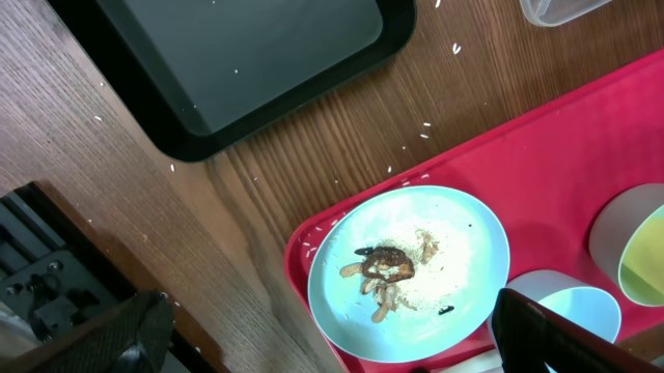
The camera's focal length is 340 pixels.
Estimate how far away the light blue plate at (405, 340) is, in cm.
31.4
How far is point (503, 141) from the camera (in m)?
0.288
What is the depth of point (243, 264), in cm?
29.8
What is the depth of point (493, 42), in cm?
26.1
